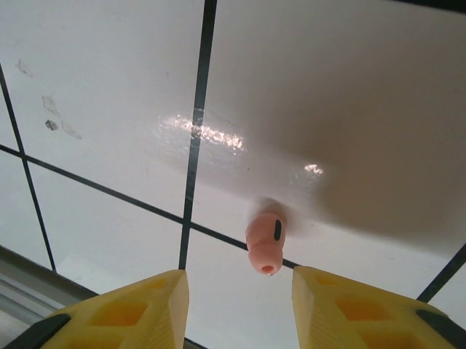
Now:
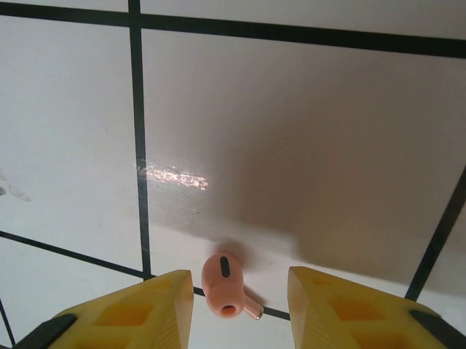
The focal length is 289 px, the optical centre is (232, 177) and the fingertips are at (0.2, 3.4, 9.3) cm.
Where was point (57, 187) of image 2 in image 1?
[109, 128]
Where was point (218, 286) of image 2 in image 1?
[260, 246]
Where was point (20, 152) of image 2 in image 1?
[76, 89]
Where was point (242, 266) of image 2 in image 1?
[285, 226]
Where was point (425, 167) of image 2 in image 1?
out of view
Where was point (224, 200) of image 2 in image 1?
[277, 160]
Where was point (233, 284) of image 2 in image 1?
[274, 246]
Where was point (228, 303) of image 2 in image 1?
[267, 263]
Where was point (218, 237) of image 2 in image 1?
[264, 196]
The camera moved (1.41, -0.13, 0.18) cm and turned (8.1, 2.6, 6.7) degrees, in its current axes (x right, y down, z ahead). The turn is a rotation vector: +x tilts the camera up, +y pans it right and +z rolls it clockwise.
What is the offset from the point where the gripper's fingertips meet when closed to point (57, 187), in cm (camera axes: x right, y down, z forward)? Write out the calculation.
Match in image 1: (109, 128)
Lens distortion: small
With the camera's turn undone = (109, 128) rotated by (-8.1, -2.6, -6.7) degrees = (92, 184)
Disparity in x = 92 - 57 = 35 px
Pixels from centre = 92 - 232 = -140 px
Depth = (focal length * move right - pixels from centre * move ahead) / disparity = (289 * 1.41 - (-140) * 0.18) / 35 = (407.49 - (-25.2)) / 35 = 432.69 / 35 = 12.4 cm
Right of the camera = (x - centre x) * depth / focal length = (57 - 232) * 12.4 / 289 = -7.5 cm
Down from the camera = (y - centre y) * depth / focal length = (187 - 177) * 12.4 / 289 = 0.4 cm
Offset = (right, down, depth) - fingertips = (-7.5, 0.4, 12.4) - (0.2, 3.4, 9.3) = (-7.7, -3.0, 3.1) cm
Would the fingertips close on that exact spot? no
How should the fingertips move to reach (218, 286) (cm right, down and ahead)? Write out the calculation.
Match in image 1: (260, 246)
Lens distortion: small
With the camera's turn undone = (260, 246) rotated by (-8.1, -2.6, -6.7) degrees = (258, 287)
Disparity in x = 258 - 218 = 40 px
Pixels from centre = 258 - 232 = 26 px
Depth = (focal length * move right - pixels from centre * move ahead) / disparity = (289 * 1.41 - 26 * 0.18) / 40 = (407.49 - 4.68) / 40 = 402.81 / 40 = 10.1 cm
Right of the camera = (x - centre x) * depth / focal length = (218 - 232) * 10.1 / 289 = -0.5 cm
Down from the camera = (y - centre y) * depth / focal length = (286 - 177) * 10.1 / 289 = 3.8 cm
Offset = (right, down, depth) - fingertips = (-0.5, 3.8, 10.1) - (0.2, 3.4, 9.3) = (-0.7, 0.4, 0.8) cm
Would the fingertips close on that exact spot? maybe
